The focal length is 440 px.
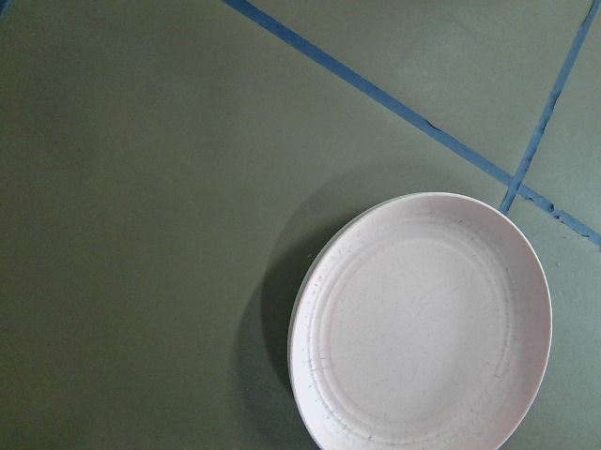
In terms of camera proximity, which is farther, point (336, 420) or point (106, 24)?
point (336, 420)

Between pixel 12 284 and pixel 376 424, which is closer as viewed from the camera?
pixel 12 284

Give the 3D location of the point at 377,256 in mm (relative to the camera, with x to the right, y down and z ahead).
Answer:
(60, 23, 341)

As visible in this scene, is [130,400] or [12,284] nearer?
[12,284]

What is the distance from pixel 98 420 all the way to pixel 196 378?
0.07 m

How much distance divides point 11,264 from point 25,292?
20 mm

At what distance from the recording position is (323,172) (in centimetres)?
33.8

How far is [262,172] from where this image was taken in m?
0.33

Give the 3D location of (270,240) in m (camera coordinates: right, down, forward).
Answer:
(-0.023, 0.010, 0.330)

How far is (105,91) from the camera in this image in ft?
0.96

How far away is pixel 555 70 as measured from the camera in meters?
0.39

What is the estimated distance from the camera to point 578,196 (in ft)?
1.35

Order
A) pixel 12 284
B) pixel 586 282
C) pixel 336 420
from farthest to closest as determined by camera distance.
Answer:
pixel 586 282
pixel 336 420
pixel 12 284

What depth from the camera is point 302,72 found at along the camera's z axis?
1.082 feet

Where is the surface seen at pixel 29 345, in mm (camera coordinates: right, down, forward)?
(-181, 79, 291)

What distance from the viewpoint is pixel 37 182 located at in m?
0.29

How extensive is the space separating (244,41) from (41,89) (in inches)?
5.50

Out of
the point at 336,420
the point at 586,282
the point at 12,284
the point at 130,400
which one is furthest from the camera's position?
the point at 586,282

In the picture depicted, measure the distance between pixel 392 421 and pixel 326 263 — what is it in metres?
0.15

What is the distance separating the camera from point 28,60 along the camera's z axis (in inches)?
11.05

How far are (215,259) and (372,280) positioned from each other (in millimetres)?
122

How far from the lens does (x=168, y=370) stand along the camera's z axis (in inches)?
12.43

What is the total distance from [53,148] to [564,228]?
43.3cm
